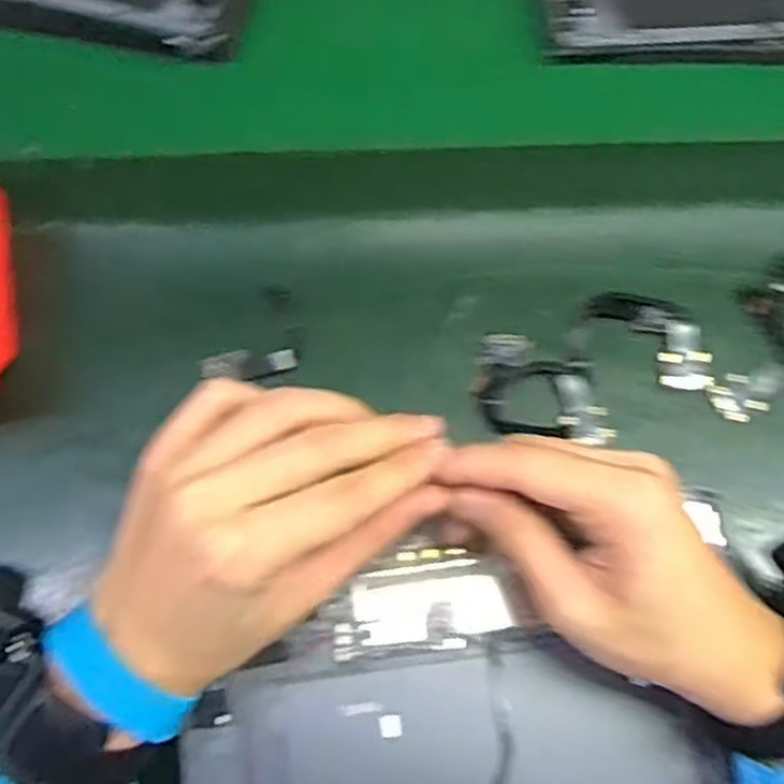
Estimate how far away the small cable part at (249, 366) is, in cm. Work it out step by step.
Endpoints: (199, 368), (298, 363)
Physical span: about 5.2 cm
Apparent span = sqrt((298 - 199)^2 + (368 - 363)^2) = 99 px
Focal length: about 820 px
Depth = focal length * physical span / apparent span = 820 * 5.2 / 99 = 43.1 cm
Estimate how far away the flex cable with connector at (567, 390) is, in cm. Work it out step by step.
Endpoints: (478, 408), (604, 408)
Physical span: about 6.6 cm
Apparent span = 604 - 478 = 126 px
Depth = focal length * physical span / apparent span = 820 * 6.6 / 126 = 43.0 cm
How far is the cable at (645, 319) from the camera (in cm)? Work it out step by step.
Endpoints: (570, 336), (713, 382)
Physical span: about 8.1 cm
Apparent span = sqrt((713 - 570)^2 + (382 - 336)^2) = 150 px
Depth = focal length * physical span / apparent span = 820 * 8.1 / 150 = 44.3 cm
